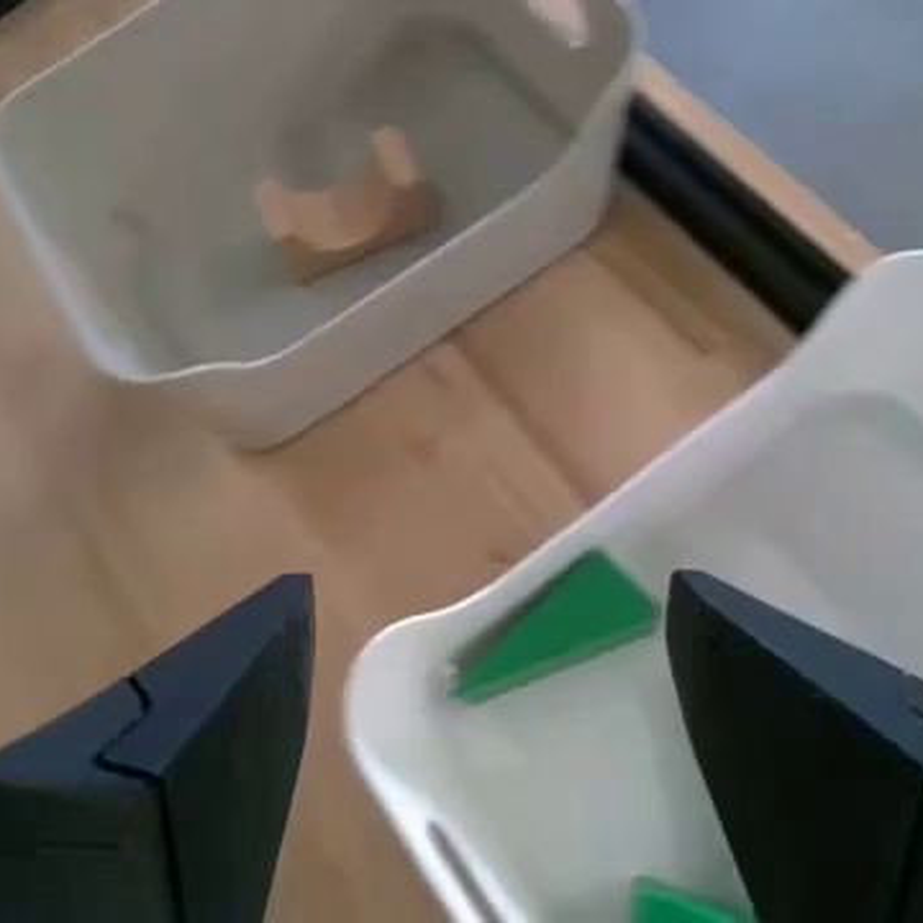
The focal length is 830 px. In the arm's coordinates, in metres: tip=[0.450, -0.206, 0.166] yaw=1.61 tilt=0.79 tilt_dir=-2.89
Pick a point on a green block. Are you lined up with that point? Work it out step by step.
Green block: at (555, 629)
Spot straight below the gripper: (564, 730)
Gap right in the picture ≈ 0.000 m
Gap up in the picture ≈ 0.026 m
Picture right, in the arm's axes = (cos(yaw), sin(yaw)) = (cos(1.61), sin(1.61)) = (-0.039, 0.999)
Picture up, in the arm's axes = (-sin(yaw), cos(yaw)) = (-0.999, -0.039)
Move = gap right * picture right + gap up * picture up = 0.000 * (-0.039, 0.999) + 0.026 * (-0.999, -0.039) = (-0.026, -0.001) m
Target = tip + move = (0.450, -0.206) + (-0.026, -0.001) = (0.424, -0.207) m
Length of the move = sqrt((-0.026)^2 + (-0.001)^2) = 0.026 m
Lined up (within 0.02 m)? 0.026 >= 0.02, so no
